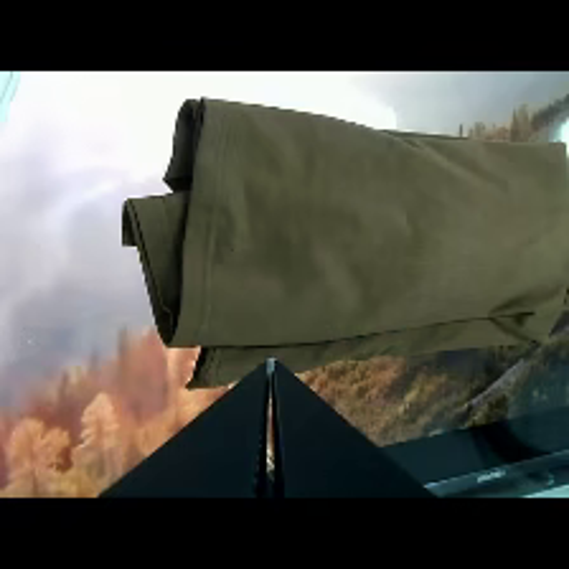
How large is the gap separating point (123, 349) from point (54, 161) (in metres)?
0.129

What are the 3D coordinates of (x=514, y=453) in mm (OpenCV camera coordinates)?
(208, 134, 511)

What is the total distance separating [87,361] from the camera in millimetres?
402

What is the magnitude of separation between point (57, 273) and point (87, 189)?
0.057 metres

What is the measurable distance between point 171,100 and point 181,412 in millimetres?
212

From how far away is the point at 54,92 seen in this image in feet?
1.255

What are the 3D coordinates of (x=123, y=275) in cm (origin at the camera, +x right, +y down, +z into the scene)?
(-9.5, -1.2, 40.4)

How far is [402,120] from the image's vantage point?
456 mm

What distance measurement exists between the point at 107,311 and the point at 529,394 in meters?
0.349

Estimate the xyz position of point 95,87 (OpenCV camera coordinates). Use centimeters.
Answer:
(-10.9, -13.2, 38.8)

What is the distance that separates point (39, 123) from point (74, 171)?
36 mm

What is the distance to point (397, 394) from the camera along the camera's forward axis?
47.2 centimetres

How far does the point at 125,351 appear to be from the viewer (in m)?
0.409

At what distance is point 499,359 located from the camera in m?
0.496

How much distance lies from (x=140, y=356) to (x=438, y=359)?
0.229 m

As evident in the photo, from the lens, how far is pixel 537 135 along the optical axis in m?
0.490

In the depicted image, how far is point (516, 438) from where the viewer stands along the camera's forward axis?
510 millimetres

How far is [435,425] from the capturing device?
19.12 inches
